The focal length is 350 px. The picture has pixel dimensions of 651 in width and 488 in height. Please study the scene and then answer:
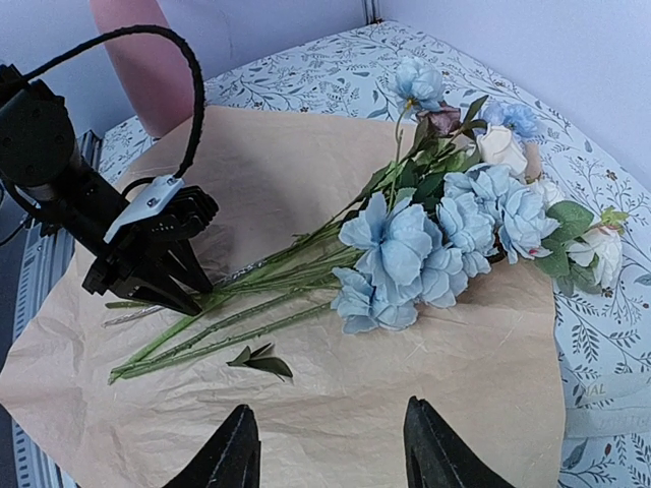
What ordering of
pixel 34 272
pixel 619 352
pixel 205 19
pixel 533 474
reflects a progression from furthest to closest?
pixel 205 19 > pixel 34 272 > pixel 619 352 > pixel 533 474

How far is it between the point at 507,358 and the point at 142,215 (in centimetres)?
29.1

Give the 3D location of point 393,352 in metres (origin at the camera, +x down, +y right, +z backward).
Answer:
(0.089, 0.053, -0.268)

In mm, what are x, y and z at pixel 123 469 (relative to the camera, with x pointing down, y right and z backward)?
(173, -155, -193)

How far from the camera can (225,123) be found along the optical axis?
468mm

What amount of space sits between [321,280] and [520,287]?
0.602 ft

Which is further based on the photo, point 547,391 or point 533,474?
point 547,391

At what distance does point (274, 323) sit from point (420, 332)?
0.415 ft

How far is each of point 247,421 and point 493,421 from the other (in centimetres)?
17.6

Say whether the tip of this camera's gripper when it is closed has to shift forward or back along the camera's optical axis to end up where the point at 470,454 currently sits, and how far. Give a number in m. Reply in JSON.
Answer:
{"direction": "back", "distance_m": 0.032}

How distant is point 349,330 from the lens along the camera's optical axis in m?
0.27

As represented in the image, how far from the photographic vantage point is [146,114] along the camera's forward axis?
0.48m

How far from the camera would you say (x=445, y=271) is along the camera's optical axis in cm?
23.8

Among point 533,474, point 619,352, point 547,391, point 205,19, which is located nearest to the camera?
point 533,474

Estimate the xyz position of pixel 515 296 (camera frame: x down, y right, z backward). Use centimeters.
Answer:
(4.8, 16.8, -27.7)

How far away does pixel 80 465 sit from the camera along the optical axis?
210 mm

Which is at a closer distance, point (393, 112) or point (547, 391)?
point (547, 391)

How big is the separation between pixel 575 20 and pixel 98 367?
719 millimetres

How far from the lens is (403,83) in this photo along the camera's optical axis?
0.32m

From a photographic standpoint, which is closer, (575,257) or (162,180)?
(162,180)

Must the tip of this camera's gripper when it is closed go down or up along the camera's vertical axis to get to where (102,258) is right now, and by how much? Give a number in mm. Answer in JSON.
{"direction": "up", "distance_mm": 40}

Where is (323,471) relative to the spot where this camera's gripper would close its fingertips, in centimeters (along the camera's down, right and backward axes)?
(8.0, -0.3, -7.7)

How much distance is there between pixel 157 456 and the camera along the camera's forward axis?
203 mm

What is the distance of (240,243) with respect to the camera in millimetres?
359

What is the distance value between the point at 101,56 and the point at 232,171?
457 mm

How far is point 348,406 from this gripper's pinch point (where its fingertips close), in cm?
15.3

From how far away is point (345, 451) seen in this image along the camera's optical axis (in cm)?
18.4
